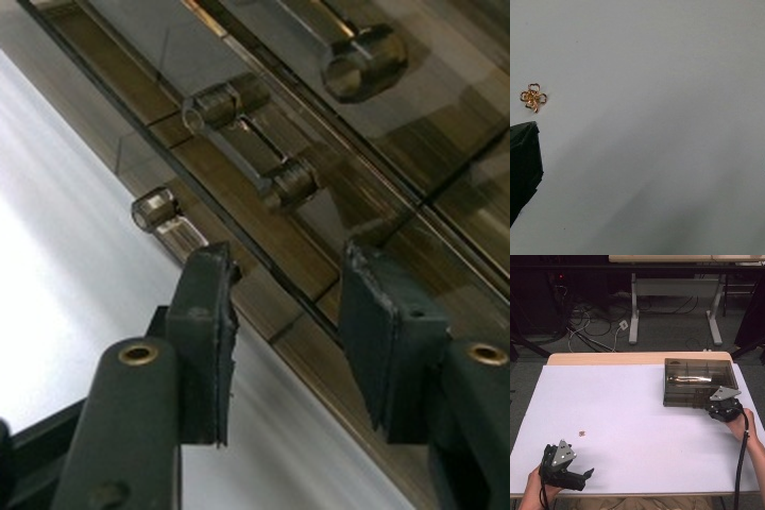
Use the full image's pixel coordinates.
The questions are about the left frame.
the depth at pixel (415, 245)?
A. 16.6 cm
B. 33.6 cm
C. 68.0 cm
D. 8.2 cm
D
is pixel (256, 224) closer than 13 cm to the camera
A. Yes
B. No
A
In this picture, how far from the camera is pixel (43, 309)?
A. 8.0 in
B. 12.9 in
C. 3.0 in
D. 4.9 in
D
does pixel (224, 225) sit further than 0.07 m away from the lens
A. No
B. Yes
B
